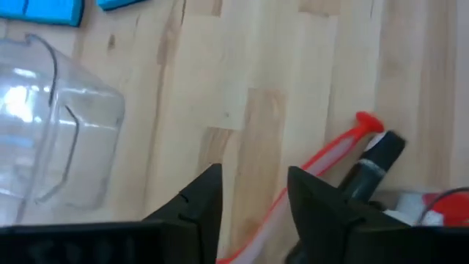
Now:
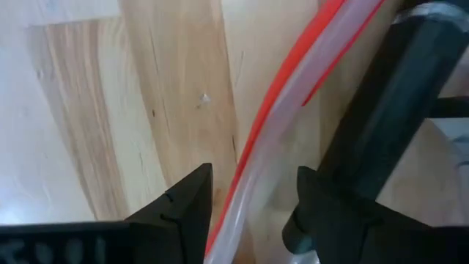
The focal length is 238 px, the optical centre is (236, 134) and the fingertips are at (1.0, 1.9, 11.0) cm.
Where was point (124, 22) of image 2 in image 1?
[241, 134]
